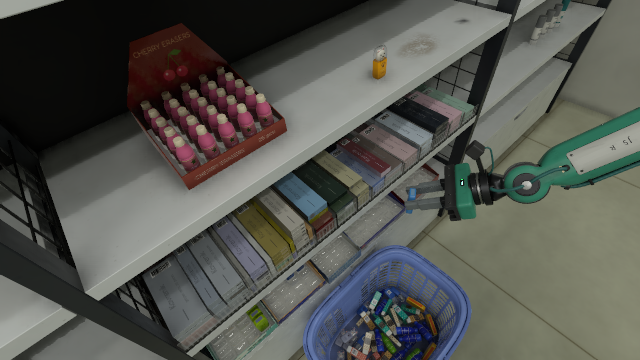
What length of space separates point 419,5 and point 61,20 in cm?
72.9

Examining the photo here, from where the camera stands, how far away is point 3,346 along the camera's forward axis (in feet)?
1.040

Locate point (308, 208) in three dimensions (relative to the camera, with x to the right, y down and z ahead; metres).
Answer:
(-0.024, 0.059, 0.647)

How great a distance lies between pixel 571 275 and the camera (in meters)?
1.099

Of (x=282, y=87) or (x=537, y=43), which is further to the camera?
(x=537, y=43)

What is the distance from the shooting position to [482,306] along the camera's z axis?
1.057 metres

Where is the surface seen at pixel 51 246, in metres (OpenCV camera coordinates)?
(-0.350, 0.087, 0.409)

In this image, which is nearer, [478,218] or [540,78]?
[478,218]

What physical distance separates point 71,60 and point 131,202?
10.16 inches

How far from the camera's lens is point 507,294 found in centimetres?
107.5

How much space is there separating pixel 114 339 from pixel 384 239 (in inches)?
28.57

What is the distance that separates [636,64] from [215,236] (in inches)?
76.24

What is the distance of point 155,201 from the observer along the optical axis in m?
0.427

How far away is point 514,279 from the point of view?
110.7 centimetres

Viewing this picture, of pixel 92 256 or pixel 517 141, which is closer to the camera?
pixel 92 256

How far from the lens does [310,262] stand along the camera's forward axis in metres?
0.869

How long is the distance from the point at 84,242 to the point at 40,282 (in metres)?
0.090

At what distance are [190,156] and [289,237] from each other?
273 millimetres

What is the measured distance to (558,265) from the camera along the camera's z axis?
112.6 centimetres

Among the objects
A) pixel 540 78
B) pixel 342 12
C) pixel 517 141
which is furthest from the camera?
pixel 517 141

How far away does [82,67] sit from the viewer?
0.501 m

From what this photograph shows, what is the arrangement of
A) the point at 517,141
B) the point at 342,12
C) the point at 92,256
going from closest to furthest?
the point at 92,256, the point at 342,12, the point at 517,141

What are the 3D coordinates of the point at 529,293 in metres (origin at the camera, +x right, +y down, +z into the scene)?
(0.715, 0.388, 1.071)
